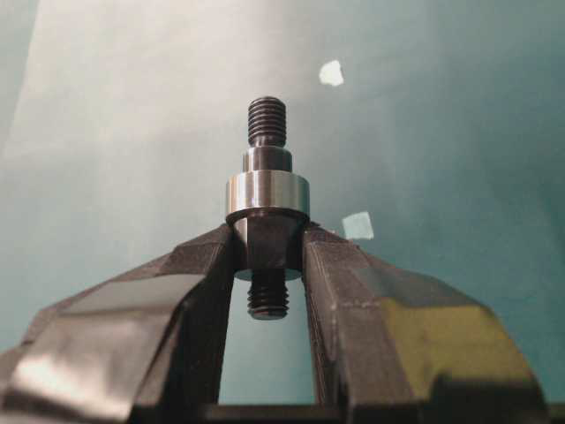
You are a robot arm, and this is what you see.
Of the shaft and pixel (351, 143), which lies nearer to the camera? shaft
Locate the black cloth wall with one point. no black cloth wall in this image
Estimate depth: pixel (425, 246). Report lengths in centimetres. 22.2
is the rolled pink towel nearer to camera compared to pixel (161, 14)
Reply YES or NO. not found
